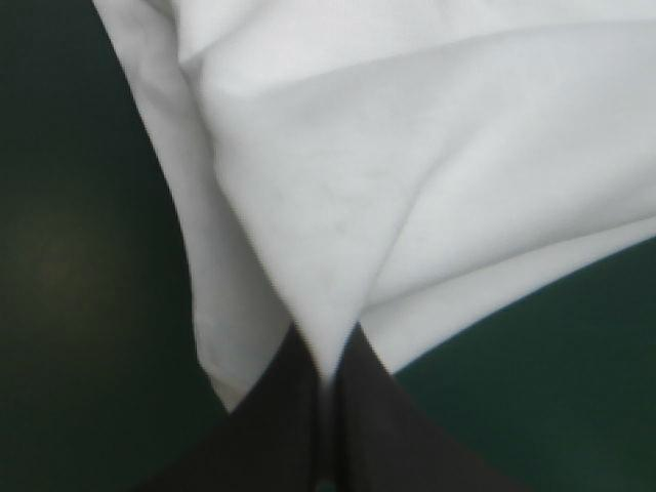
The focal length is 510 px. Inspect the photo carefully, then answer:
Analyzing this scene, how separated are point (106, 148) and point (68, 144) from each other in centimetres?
1.4

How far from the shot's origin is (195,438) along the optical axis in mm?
218

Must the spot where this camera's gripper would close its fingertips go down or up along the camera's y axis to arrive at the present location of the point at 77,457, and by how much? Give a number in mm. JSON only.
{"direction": "down", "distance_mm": 68}

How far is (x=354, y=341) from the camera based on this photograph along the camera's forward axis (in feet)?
0.33

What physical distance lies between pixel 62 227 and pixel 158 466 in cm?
11.0

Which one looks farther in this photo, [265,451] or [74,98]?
[74,98]

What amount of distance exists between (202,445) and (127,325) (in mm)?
152

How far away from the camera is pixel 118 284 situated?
20.3 cm

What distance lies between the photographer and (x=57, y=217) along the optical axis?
19.7 centimetres

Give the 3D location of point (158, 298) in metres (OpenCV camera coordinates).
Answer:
(-0.067, 0.032, 0.206)

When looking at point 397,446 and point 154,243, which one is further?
point 154,243

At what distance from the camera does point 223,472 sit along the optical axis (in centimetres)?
6.2

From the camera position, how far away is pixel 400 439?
0.231 feet

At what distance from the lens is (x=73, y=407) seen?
0.21 meters

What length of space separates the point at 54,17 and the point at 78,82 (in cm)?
2.3

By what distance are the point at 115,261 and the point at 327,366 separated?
13.5 cm

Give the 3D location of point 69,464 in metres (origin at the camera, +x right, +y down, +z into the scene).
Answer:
(-0.107, 0.103, 0.215)

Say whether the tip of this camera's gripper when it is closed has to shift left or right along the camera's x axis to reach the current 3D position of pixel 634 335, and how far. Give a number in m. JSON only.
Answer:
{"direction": "right", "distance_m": 0.135}

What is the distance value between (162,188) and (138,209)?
13mm

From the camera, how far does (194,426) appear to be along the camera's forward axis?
0.22 m

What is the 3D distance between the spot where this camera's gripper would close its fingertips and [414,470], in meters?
0.06

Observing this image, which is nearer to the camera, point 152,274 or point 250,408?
point 250,408

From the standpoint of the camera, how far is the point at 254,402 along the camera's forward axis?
0.08 metres

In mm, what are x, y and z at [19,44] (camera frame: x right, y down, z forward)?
(-110, -64, 185)

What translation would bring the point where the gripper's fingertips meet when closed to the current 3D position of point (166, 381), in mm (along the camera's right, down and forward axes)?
(-67, 36, 93)
